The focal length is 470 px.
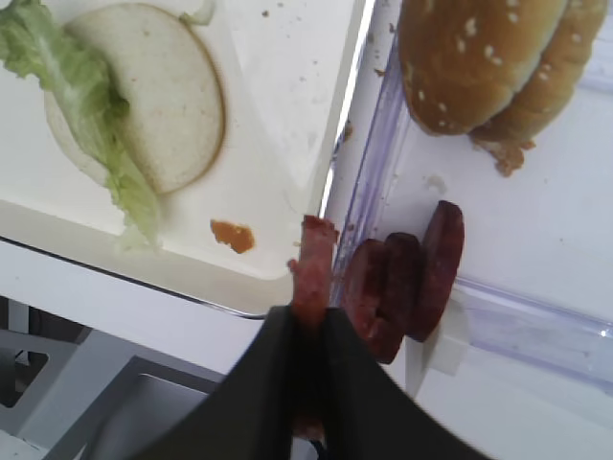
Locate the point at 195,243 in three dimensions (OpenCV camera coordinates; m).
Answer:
(-0.062, 0.016, 0.256)

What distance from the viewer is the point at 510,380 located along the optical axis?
0.244 m

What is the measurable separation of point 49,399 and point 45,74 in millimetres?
393

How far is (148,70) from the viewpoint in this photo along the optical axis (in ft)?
0.716

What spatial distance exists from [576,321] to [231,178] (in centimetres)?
18.2

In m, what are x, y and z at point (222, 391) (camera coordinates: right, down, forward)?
(-0.015, 0.030, 0.080)

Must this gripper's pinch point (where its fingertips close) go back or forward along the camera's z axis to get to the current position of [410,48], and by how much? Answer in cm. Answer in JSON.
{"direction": "forward", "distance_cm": 2.7}

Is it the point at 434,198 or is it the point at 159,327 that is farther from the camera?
the point at 159,327

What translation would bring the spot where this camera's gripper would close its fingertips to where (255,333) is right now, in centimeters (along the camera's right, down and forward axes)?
(-3.1, 3.5, 15.0)

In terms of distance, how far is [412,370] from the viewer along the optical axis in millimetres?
199

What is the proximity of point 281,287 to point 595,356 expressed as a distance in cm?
15.8

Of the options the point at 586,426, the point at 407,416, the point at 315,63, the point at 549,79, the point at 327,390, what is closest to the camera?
the point at 407,416

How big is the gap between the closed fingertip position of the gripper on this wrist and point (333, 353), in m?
0.025

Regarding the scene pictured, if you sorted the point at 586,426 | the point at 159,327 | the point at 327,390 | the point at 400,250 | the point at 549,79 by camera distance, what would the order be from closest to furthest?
the point at 327,390 < the point at 549,79 < the point at 400,250 < the point at 586,426 < the point at 159,327

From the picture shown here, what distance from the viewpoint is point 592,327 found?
0.225 meters

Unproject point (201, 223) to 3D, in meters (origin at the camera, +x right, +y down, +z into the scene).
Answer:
(-0.058, 0.004, 0.252)

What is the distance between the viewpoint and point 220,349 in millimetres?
279

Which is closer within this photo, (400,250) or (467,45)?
(467,45)

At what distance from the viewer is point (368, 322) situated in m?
0.186

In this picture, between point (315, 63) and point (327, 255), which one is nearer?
point (327, 255)

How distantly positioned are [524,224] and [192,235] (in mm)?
167

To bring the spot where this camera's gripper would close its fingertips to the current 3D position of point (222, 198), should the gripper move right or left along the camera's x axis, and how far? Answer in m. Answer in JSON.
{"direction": "left", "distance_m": 0.045}

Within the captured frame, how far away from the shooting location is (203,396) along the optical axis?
0.497m

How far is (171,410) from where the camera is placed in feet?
1.614

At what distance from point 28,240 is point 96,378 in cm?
30.1

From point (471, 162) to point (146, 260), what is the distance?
6.89 inches

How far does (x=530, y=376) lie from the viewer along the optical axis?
0.789ft
